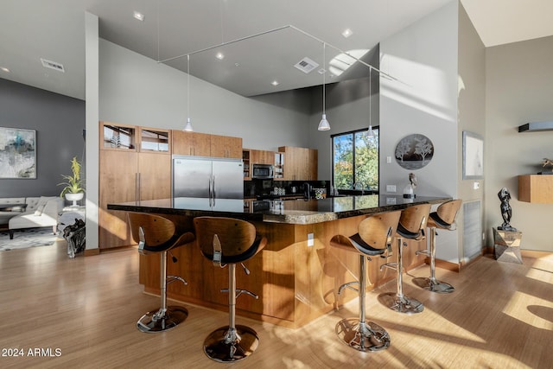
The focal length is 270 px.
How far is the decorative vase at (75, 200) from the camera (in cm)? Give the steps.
Edge pixels: (64, 196), (84, 196)
True size ≈ 37.1 cm
Apparent size = 84 - 64 = 20 px
Depth = focal length * true size / apparent size = 270 * 37.1 / 20 = 500.9 cm
